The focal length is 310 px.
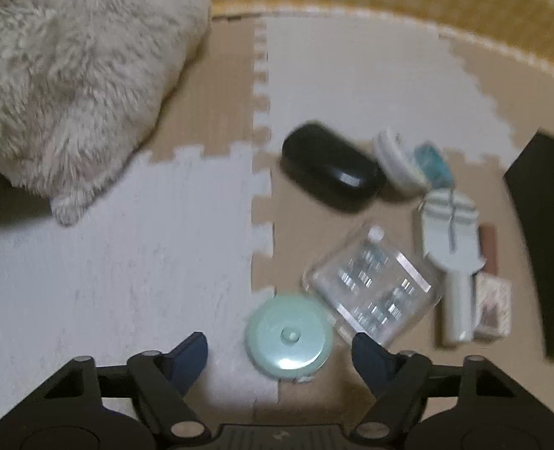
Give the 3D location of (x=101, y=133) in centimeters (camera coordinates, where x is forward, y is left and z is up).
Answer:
(20.7, 13.3, 7.4)

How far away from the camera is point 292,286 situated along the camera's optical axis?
19.9 cm

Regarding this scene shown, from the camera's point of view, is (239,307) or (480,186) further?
(480,186)

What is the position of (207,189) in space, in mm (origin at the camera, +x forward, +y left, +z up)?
(236, 53, 28)

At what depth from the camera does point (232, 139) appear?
262mm

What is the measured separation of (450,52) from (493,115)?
14.8 centimetres

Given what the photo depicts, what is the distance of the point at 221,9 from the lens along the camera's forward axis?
0.395 m

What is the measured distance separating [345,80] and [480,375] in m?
0.312

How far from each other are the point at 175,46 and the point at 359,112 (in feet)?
0.608

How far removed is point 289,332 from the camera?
0.171 m

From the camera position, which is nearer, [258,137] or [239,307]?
[239,307]

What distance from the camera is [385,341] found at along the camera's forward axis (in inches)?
7.09

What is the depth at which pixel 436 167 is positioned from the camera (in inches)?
8.66

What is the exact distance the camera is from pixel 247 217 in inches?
8.81

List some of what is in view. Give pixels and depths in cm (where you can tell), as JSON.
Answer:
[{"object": "small patterned packet", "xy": [491, 307], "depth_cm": 16.7}, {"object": "fluffy cushion", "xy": [49, 63], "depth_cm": 15.0}, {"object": "black oval case", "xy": [330, 166], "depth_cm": 21.2}, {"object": "clear plastic case", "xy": [373, 284]}, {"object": "mint round lid", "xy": [290, 337], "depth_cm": 17.0}, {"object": "white brush", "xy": [451, 252], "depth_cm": 19.2}]

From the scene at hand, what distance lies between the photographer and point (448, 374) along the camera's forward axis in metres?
0.082

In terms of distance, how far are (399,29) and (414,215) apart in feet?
1.175

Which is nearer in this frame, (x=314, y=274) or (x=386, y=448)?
(x=386, y=448)
